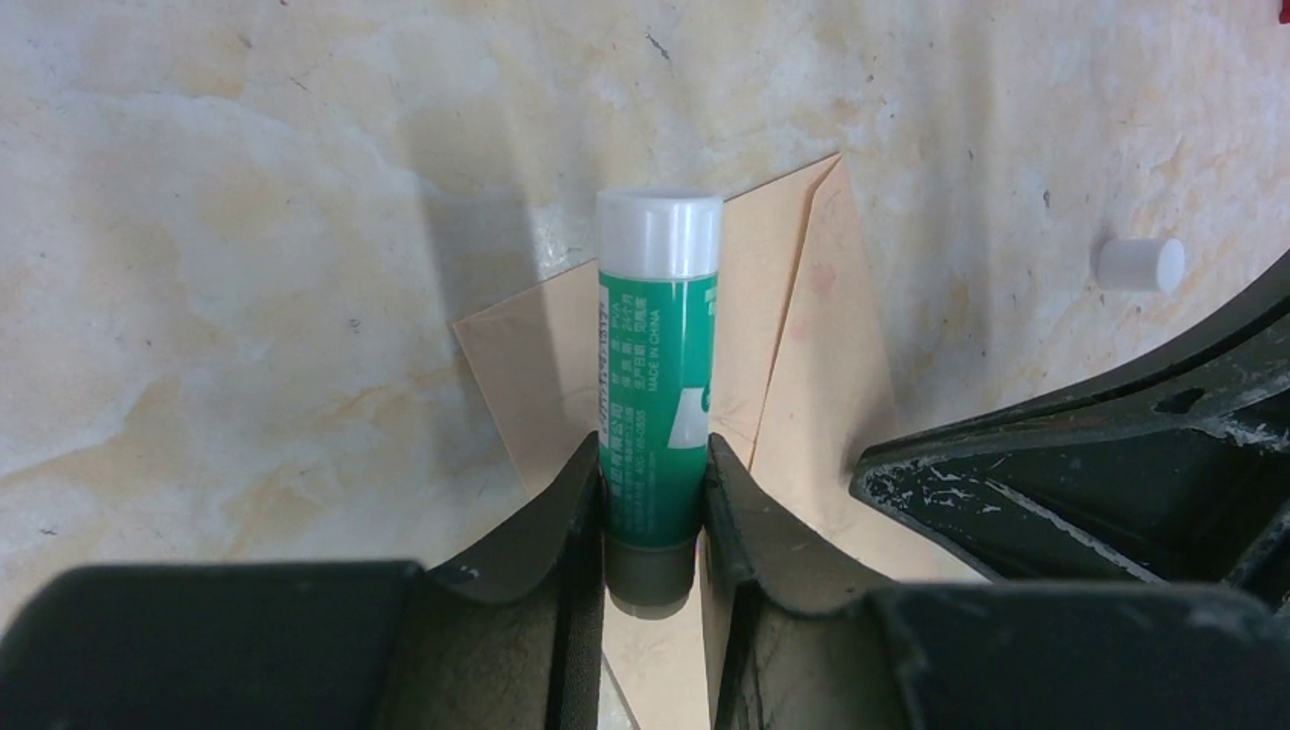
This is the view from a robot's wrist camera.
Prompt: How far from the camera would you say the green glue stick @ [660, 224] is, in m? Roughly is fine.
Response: 0.10 m.

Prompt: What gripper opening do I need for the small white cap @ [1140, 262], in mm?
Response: The small white cap @ [1140, 262]: about 19 mm.

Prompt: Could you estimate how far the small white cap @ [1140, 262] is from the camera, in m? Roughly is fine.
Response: About 0.24 m.

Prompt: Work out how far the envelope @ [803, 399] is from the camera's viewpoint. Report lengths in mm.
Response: Close to 182 mm.

